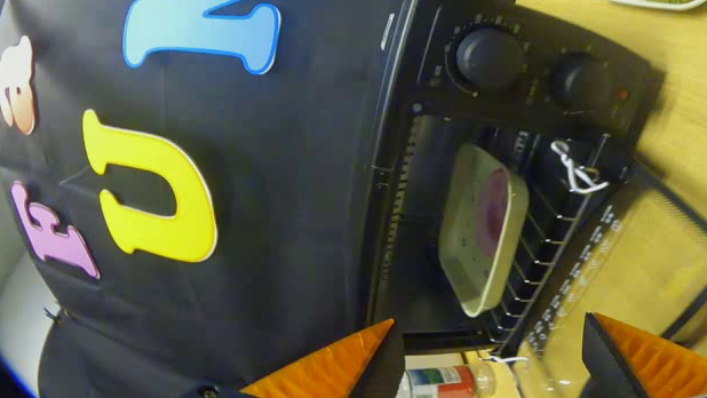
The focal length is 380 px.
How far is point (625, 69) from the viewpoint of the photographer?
0.555 ft

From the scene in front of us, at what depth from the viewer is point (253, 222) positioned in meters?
0.675

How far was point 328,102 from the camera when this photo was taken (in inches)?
20.53

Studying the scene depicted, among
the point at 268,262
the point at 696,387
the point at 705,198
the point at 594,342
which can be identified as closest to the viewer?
the point at 696,387

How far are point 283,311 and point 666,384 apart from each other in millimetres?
831

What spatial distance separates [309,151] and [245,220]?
0.210 meters

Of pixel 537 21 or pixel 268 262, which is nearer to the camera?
pixel 537 21

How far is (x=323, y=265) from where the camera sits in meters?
0.738

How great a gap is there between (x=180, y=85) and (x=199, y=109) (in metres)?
0.057

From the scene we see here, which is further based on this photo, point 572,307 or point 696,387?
point 572,307

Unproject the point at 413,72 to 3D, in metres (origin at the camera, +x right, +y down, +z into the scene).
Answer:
(0.029, -0.077, 0.185)

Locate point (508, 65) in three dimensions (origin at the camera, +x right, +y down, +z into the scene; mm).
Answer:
(78, -81, 169)

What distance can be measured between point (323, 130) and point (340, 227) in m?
0.212

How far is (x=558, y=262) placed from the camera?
241 millimetres

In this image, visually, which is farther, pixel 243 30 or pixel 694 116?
pixel 243 30

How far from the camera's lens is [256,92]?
51.7 centimetres

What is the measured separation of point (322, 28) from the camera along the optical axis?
45.2 cm

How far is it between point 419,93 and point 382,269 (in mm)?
150

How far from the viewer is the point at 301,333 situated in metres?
0.847

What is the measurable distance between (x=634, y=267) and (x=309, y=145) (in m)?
0.489

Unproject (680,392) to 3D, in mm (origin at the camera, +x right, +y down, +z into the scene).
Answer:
(80, 66, 57)

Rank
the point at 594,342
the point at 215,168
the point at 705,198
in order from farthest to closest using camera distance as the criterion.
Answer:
the point at 215,168 > the point at 705,198 > the point at 594,342

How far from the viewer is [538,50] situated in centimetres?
16.9
